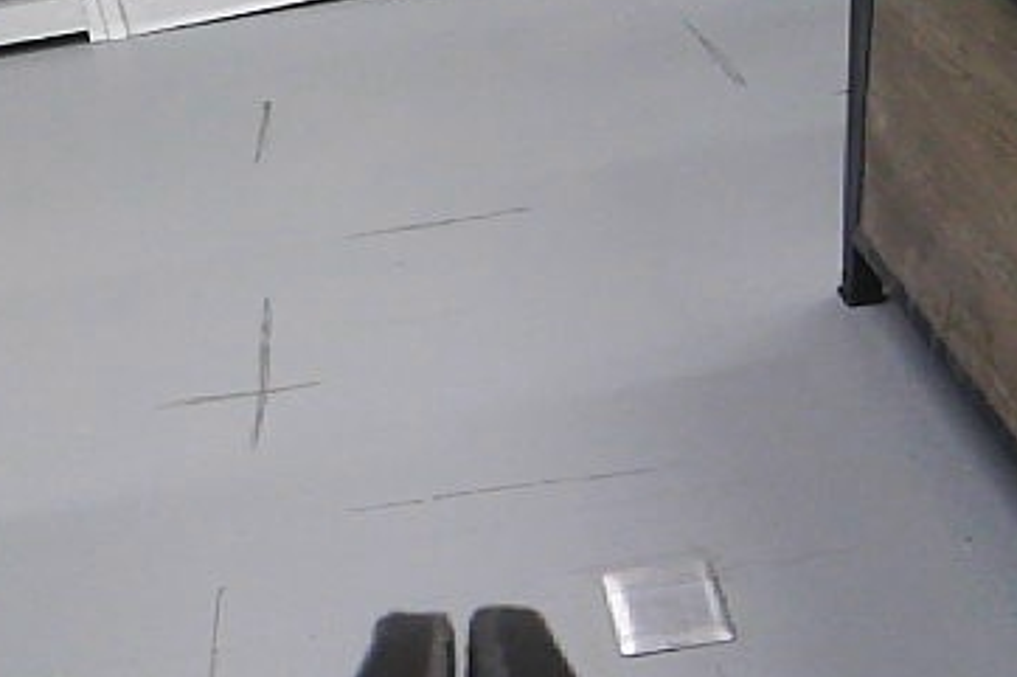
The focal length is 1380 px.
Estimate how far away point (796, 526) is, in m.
1.501
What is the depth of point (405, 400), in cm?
181.2
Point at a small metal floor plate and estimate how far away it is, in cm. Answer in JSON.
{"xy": [667, 602], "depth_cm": 143.4}
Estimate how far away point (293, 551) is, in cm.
158.7
